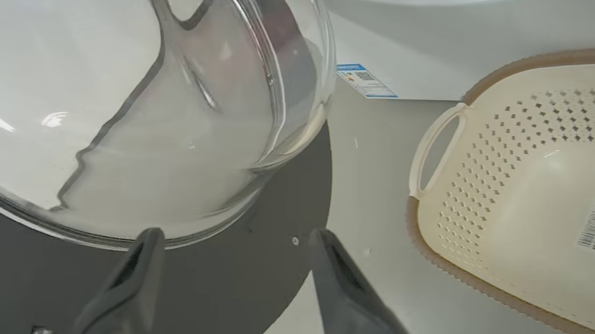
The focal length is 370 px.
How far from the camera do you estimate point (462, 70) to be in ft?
1.695

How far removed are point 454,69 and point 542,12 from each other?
0.496ft

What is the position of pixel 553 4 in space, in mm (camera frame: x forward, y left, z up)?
(355, -208, 133)

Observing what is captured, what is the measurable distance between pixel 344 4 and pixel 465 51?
0.484ft

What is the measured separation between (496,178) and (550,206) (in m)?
0.099

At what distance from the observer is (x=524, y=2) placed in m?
0.367

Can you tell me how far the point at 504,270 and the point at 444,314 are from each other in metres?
0.148

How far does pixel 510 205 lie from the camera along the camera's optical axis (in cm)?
42.6

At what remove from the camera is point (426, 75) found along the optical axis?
1.835ft

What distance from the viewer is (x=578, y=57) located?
38.2cm

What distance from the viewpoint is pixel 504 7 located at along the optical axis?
38.3 centimetres

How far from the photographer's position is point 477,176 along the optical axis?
0.400 m

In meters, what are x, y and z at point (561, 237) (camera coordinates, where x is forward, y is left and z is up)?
(0.447, -0.285, -0.079)

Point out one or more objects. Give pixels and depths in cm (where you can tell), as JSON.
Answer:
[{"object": "basket", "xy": [495, 157], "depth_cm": 40.9}, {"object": "blue label", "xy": [365, 80]}]

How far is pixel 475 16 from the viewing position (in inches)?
16.17
